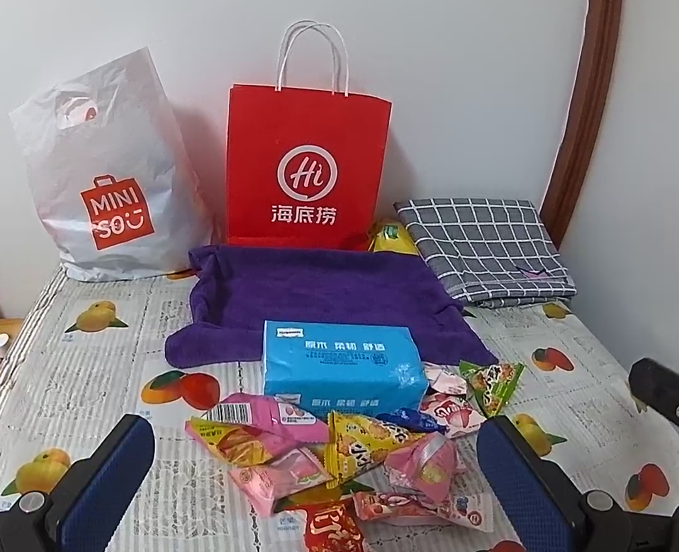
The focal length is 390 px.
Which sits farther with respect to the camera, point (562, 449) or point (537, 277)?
point (537, 277)

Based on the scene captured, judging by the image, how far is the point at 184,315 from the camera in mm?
459

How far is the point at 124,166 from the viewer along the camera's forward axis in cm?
41.7

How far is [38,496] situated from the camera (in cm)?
5.4

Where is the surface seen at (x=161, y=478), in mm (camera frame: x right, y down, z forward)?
(-148, 168, 267)

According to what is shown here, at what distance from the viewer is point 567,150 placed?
0.71 meters

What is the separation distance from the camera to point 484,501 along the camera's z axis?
277 mm

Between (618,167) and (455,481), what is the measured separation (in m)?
0.70

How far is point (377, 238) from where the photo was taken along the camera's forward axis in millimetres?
641

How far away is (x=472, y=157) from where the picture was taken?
70.3 cm

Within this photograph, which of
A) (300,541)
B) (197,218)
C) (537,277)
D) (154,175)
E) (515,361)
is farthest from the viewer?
(537,277)

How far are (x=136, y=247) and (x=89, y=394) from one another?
0.743 ft

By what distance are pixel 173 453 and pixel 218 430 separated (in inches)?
3.10

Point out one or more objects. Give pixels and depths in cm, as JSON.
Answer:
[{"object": "yellow packet", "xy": [387, 238], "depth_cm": 64.3}, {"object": "white Miniso plastic bag", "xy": [110, 179], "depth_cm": 42.4}, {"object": "red paper bag", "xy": [308, 166], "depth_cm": 52.8}, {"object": "purple cloth", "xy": [323, 299], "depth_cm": 53.3}, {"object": "fruit-print table", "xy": [84, 374], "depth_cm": 34.4}, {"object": "blue tissue pack", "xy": [342, 369], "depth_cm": 34.0}]

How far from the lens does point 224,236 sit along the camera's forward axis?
618mm

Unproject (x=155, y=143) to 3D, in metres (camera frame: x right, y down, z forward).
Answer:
(-0.224, -0.168, 0.422)

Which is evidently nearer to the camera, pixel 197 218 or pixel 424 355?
pixel 424 355

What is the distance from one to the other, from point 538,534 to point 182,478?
294mm
